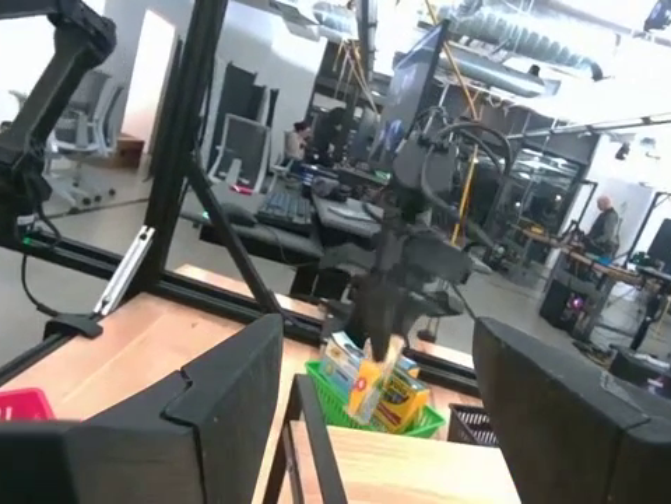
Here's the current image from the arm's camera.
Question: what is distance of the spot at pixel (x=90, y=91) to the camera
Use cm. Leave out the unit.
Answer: 339.3

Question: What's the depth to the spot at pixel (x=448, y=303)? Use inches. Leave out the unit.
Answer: 20.0

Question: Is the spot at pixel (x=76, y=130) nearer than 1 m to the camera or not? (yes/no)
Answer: No

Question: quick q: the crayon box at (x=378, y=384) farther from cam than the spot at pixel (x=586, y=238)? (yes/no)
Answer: No

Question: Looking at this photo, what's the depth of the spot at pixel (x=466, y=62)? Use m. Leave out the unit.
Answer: 4.833

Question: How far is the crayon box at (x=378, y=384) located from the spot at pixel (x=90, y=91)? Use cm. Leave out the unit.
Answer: 371.1

